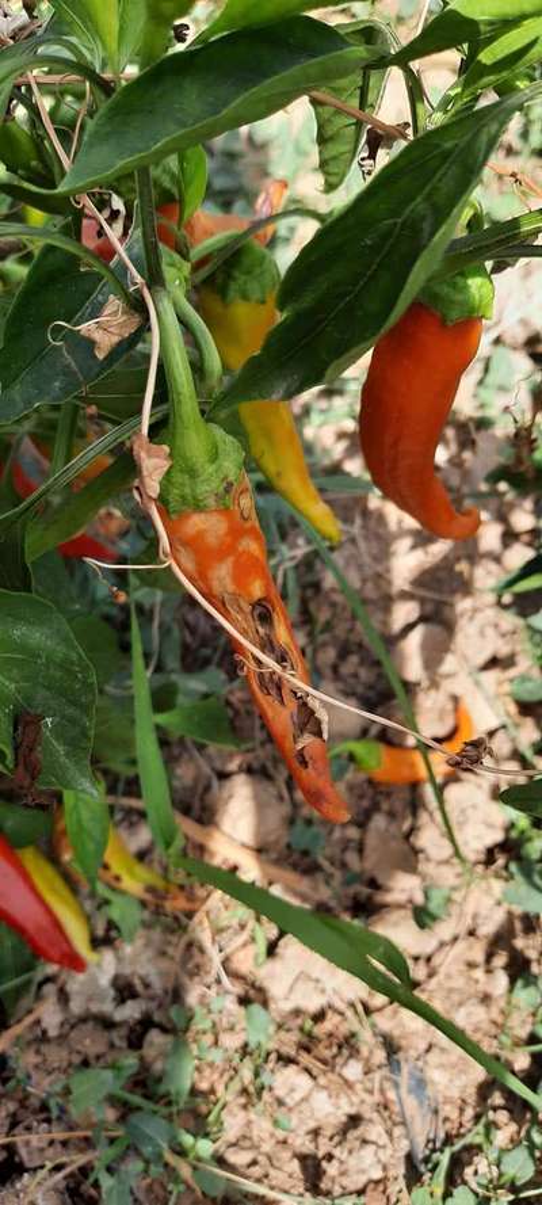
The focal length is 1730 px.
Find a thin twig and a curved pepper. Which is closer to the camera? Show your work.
Thin twig: at (237, 853), depth ≈ 67.5 cm
Curved pepper: at (266, 625), depth ≈ 49.0 cm
Compare the depths: 49.0 < 67.5
Answer: curved pepper
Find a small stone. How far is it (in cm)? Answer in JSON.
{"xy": [252, 812], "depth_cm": 68.4}
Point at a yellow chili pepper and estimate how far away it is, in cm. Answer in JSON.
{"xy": [237, 342], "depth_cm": 56.6}
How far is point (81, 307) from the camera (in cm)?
49.7
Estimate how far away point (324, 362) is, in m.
0.43
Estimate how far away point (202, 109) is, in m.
0.39
